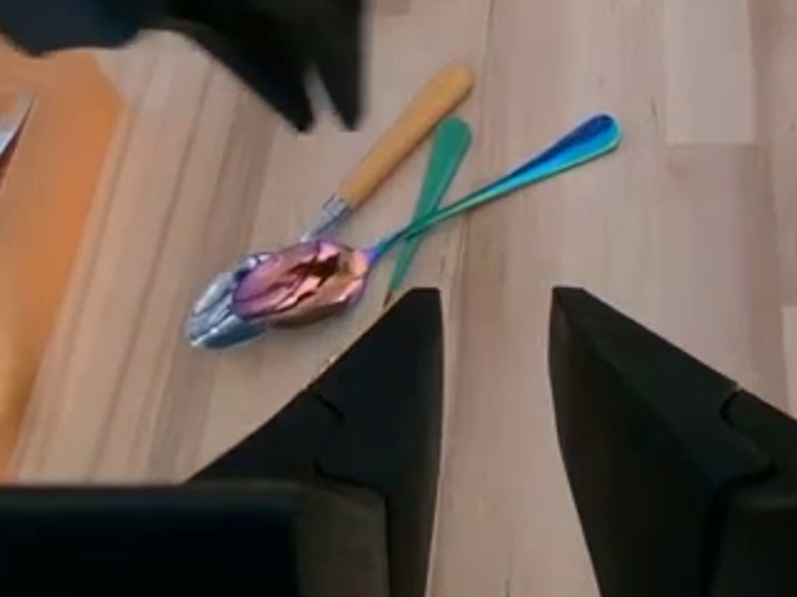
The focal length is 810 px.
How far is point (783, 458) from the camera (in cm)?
6.2
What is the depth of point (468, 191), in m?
0.400
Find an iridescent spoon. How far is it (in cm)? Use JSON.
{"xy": [303, 283], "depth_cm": 37.3}
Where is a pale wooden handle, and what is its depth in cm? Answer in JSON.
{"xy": [448, 86], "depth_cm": 42.8}
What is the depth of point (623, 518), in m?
0.079
